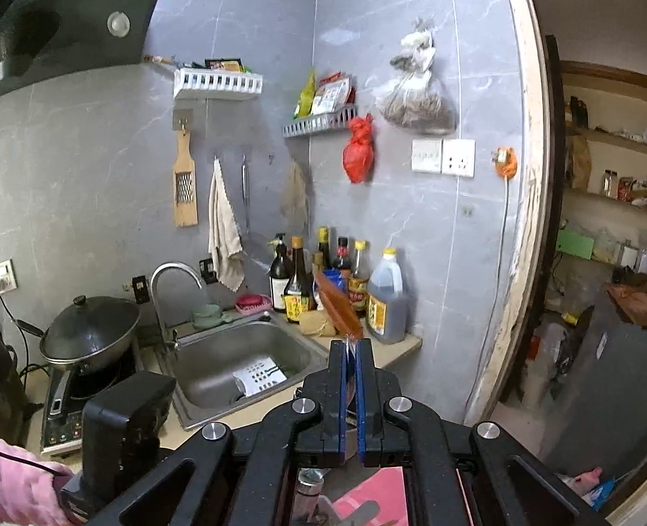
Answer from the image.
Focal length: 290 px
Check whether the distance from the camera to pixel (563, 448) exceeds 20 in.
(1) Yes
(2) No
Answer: 1
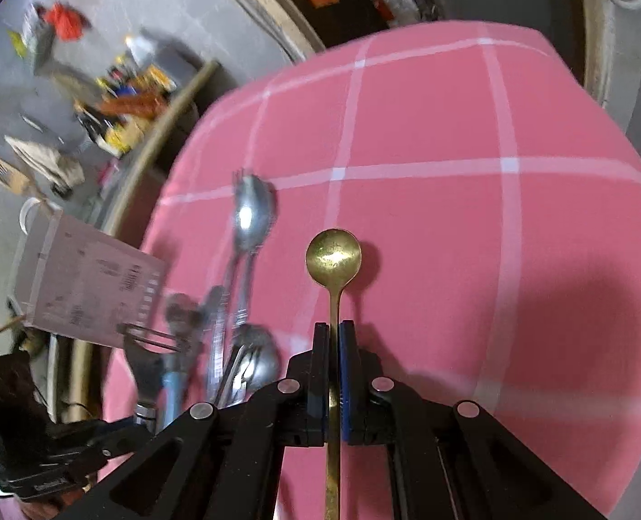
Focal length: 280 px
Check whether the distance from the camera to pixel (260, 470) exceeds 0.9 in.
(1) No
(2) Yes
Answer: 2
